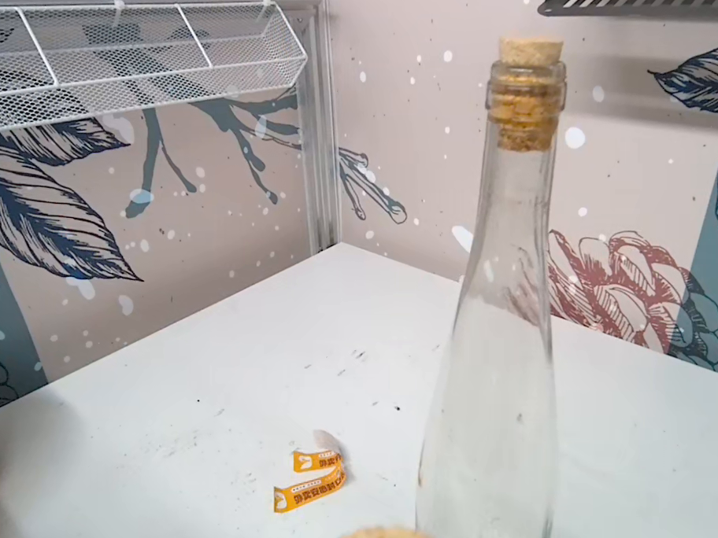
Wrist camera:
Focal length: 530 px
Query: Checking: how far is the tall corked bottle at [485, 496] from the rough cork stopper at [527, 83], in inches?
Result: 6.8
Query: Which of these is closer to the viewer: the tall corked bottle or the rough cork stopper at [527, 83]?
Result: rough cork stopper
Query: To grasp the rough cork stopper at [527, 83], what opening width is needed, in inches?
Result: 1.1
